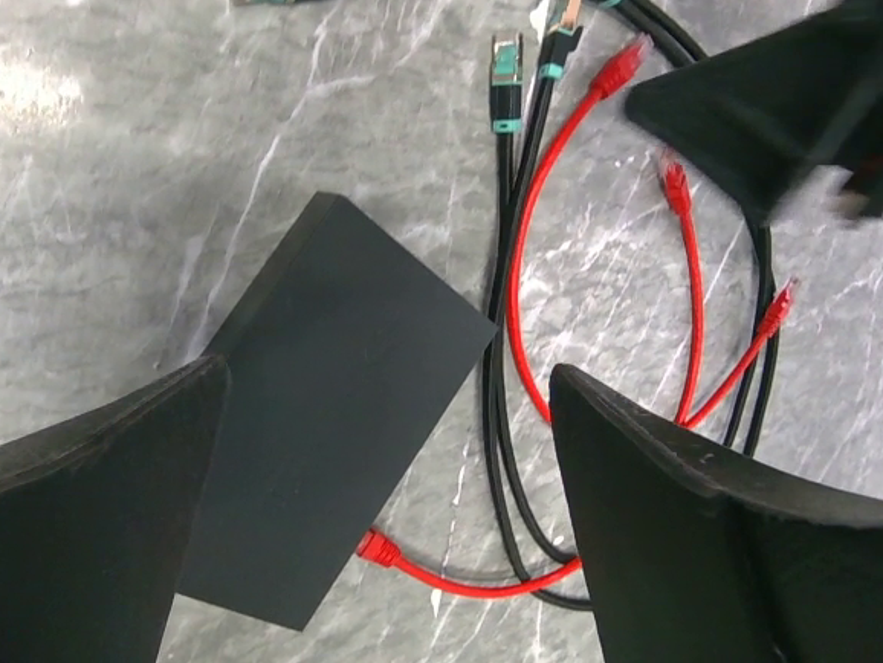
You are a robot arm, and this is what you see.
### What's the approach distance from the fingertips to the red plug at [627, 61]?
Looks like 206 mm.

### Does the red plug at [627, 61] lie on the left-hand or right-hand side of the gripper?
right

